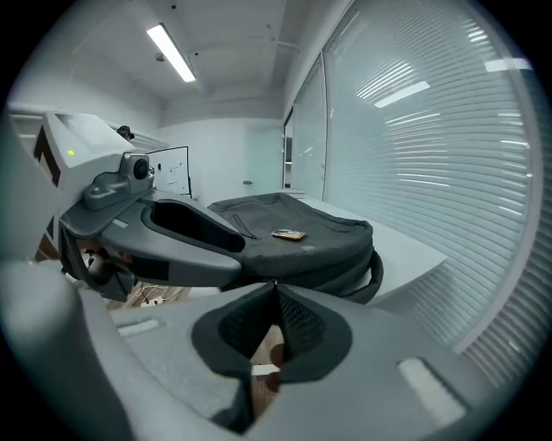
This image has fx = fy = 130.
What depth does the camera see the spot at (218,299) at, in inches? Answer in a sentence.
Relative to the camera, the spot at (218,299) sits at a depth of 2.8 in.
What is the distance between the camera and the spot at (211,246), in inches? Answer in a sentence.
The range from the camera to the spot at (211,246) is 3.7 in.
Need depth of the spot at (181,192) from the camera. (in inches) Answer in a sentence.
The image puts the spot at (181,192) at a depth of 86.5 in.
